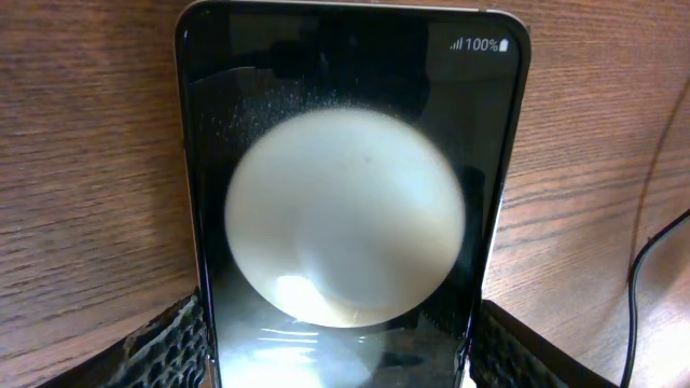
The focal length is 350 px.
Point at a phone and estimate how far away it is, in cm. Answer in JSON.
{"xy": [423, 65], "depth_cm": 7.3}
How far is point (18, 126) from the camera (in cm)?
7.5
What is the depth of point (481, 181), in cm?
8.3
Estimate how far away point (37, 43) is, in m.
0.072
